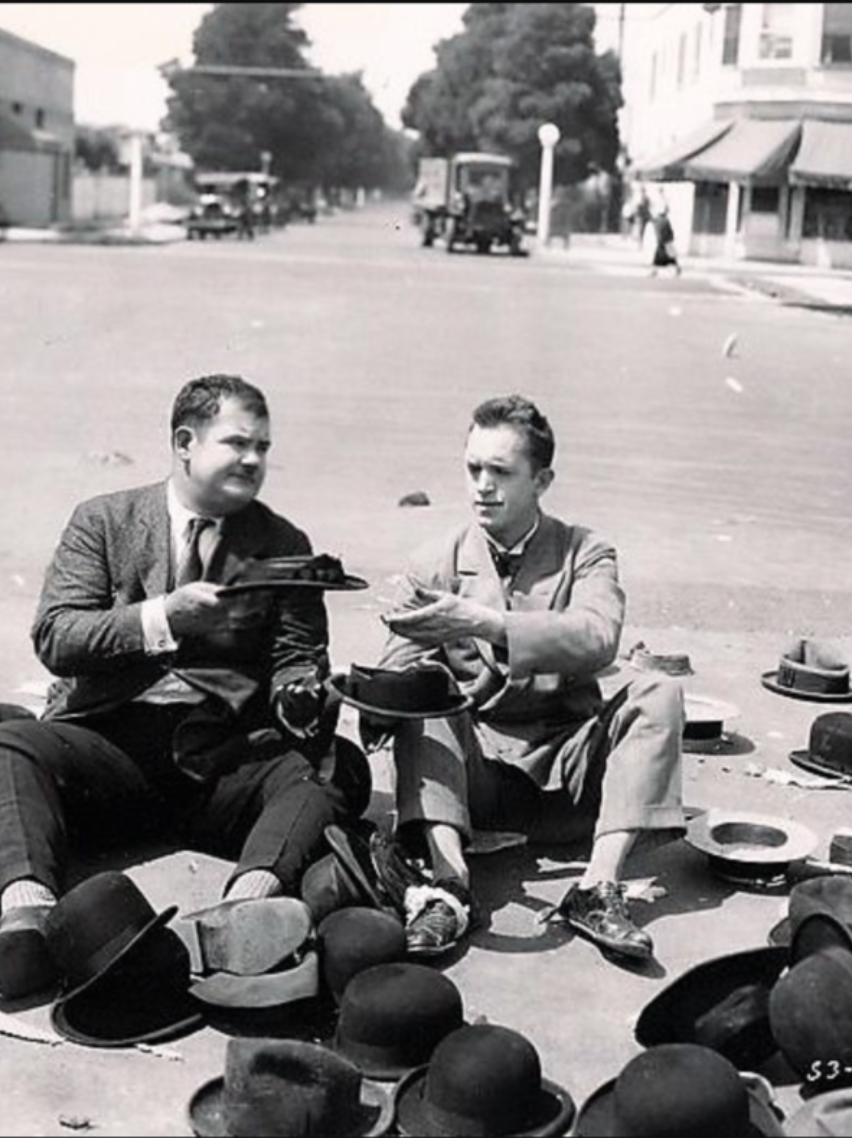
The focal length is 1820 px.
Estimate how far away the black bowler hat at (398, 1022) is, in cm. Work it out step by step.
Endpoints: (336, 1022), (463, 1021)
True span ≈ 25.8 cm
Apparent span = √((463 − 336)² + (1022 − 1021)²) = 127 px
Depth = focal length × true span ÷ apparent span = 1820 × 25.8 ÷ 127 = 369.7 cm
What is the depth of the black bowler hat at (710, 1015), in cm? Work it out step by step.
Endpoints: (633, 1034), (772, 1035)
True span ≈ 28.2 cm
Apparent span = √((772 − 633)² + (1035 − 1034)²) = 139 px
Depth = focal length × true span ÷ apparent span = 1820 × 28.2 ÷ 139 = 369.2 cm
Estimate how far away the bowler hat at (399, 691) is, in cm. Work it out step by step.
Endpoints: (331, 691), (460, 689)
True span ≈ 32.1 cm
Apparent span = √((460 − 331)² + (691 − 689)²) = 129 px
Depth = focal length × true span ÷ apparent span = 1820 × 32.1 ÷ 129 = 452.9 cm
